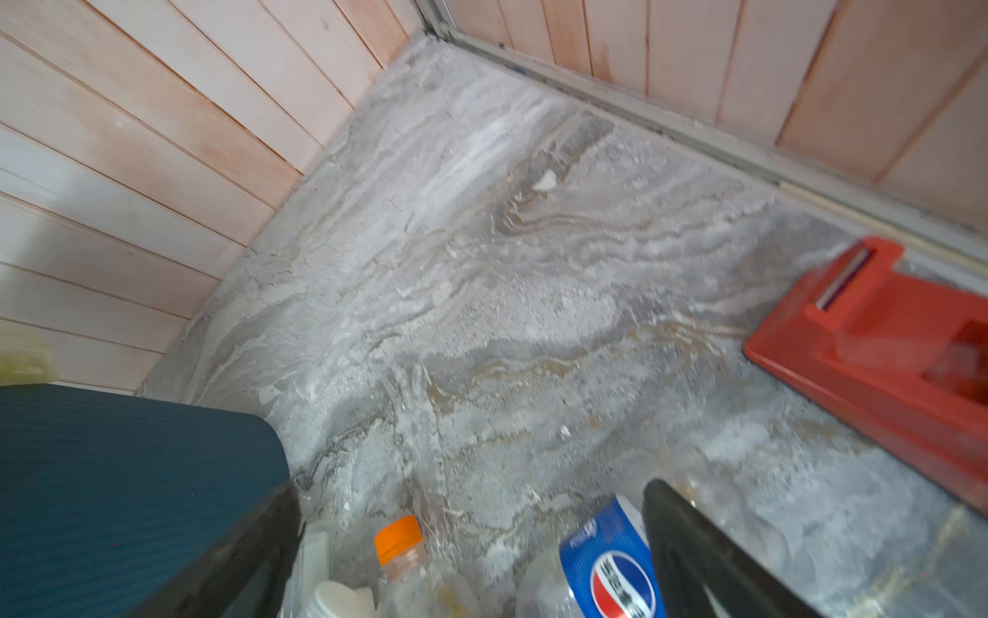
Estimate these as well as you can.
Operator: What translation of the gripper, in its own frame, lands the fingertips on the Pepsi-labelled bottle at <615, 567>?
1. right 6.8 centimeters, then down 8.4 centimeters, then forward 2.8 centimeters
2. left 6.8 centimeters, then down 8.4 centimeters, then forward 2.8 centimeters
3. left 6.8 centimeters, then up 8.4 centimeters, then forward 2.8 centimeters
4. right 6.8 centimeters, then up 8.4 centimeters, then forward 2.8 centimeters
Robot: 1
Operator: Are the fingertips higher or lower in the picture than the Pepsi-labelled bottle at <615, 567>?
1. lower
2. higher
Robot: 2
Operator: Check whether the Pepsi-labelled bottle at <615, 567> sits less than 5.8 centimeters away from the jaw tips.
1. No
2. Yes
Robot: 1
